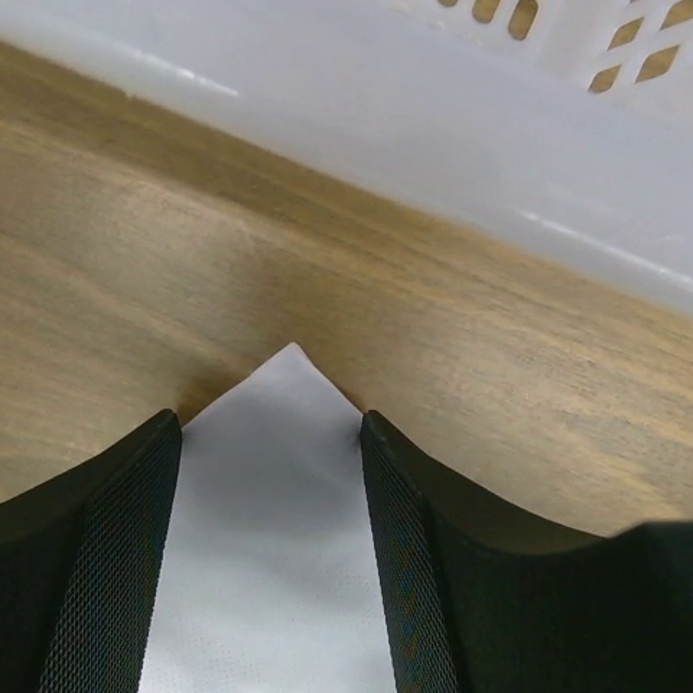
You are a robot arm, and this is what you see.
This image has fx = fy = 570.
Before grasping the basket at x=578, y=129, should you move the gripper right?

Yes

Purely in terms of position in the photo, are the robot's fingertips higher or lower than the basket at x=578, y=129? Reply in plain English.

The robot's fingertips are lower in the photo.

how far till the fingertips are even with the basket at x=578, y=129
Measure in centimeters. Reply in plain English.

The forward offset of the basket at x=578, y=129 from the gripper's fingertips along the tool axis is 5.3 centimeters.

